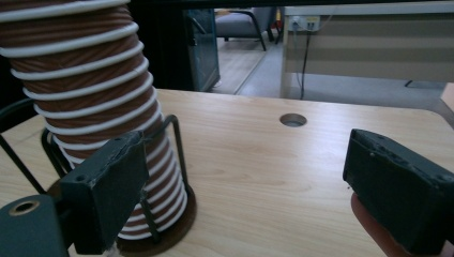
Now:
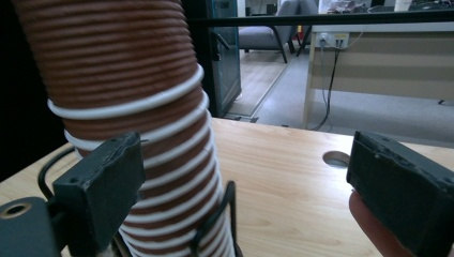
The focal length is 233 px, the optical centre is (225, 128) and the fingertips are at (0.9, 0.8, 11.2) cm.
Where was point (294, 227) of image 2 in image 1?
[246, 173]
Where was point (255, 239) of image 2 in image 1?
[208, 184]
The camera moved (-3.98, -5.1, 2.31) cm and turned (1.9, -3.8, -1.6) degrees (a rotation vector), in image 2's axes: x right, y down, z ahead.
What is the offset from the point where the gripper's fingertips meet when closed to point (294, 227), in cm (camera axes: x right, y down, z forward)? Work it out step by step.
Match in image 1: (246, 173)
Lens distortion: small
Corrected for the turn = (246, 173) rotated by (-1.9, 3.8, 1.6) degrees = (261, 182)
Shift in y = 182 - 227 = -45 px
Pixels from centre = 182 - 128 = 54 px
Depth = (focal length * move down - pixels from centre * move ahead) / shift = (233 * (-5.1) - 54 * 2.31) / (-45) = (-1188.3 - 124.74) / (-45) = -1313.04 / (-45) = 29.2 cm
Right of the camera = (x - centre x) * depth / focal length = (294 - 225) * 29.2 / 233 = 8.6 cm
Down from the camera = (y - centre y) * depth / focal length = (227 - 128) * 29.2 / 233 = 12.4 cm
Offset = (right, down, depth) - fingertips = (8.6, 12.4, 29.2) - (0.9, 0.8, 11.2) = (7.7, 11.6, 18.0) cm
If I closed now, would that point be between the fingertips? no
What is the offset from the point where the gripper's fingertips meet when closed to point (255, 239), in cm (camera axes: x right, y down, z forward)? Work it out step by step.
Match in image 1: (208, 184)
Lens distortion: small
Corrected for the turn = (208, 184) rotated by (-1.9, 3.8, 1.6) degrees = (222, 192)
Shift in y = 192 - 239 = -47 px
Pixels from centre = 192 - 128 = 64 px
Depth = (focal length * move down - pixels from centre * move ahead) / shift = (233 * (-5.1) - 64 * 2.31) / (-47) = (-1188.3 - 147.84) / (-47) = -1336.14 / (-47) = 28.4 cm
Right of the camera = (x - centre x) * depth / focal length = (255 - 225) * 28.4 / 233 = 3.7 cm
Down from the camera = (y - centre y) * depth / focal length = (239 - 128) * 28.4 / 233 = 13.5 cm
Offset = (right, down, depth) - fingertips = (3.7, 13.5, 28.4) - (0.9, 0.8, 11.2) = (2.8, 12.7, 17.2) cm
If I closed now, would that point be between the fingertips? no
